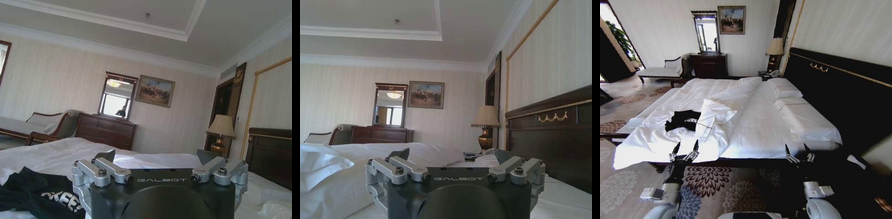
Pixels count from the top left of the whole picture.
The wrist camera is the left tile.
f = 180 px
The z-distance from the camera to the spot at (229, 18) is 7.3ft.
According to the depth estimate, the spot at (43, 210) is 1.8ft from the camera.
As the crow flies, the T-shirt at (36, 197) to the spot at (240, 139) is 8.2ft.
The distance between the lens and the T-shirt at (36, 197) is 2.0ft.
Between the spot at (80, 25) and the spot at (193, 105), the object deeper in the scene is the spot at (193, 105).
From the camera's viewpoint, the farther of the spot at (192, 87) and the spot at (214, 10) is the spot at (192, 87).
